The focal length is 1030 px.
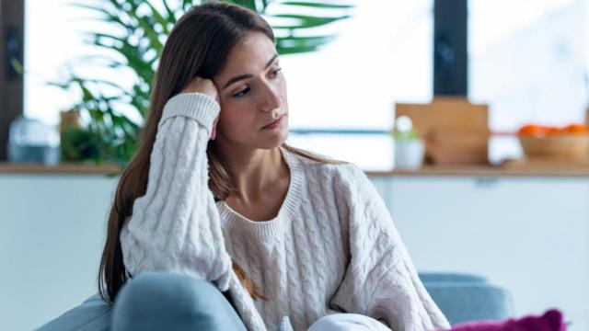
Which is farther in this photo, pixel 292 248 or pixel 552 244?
pixel 552 244

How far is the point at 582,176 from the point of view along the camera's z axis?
3.98 m

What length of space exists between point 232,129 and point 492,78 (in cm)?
264

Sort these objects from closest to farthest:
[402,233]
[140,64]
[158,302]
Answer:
[158,302], [140,64], [402,233]

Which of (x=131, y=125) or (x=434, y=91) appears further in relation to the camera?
(x=434, y=91)

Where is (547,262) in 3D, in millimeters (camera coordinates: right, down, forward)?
(973, 374, 3965)

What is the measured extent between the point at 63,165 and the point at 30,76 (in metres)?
0.58

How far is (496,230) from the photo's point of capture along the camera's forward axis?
3951 mm

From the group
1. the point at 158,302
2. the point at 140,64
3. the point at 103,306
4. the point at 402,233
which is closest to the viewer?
the point at 158,302

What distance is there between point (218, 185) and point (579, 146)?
7.93 feet

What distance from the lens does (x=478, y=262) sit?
393 cm

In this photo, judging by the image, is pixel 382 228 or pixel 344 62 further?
pixel 344 62

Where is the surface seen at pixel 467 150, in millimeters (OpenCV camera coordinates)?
(693, -61, 4133)

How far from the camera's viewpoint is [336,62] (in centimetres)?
426

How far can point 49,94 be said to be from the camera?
4.24m

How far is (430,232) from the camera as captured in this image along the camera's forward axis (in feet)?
12.9

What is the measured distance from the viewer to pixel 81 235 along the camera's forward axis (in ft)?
12.5

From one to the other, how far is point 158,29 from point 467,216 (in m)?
1.37

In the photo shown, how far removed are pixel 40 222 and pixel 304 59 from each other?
1.25 meters

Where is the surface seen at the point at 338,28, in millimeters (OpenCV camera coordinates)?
(177, -558, 4180)

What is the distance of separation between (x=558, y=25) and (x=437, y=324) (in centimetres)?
279

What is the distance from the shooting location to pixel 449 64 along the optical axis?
4.40m

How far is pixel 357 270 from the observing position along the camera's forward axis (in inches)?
77.0
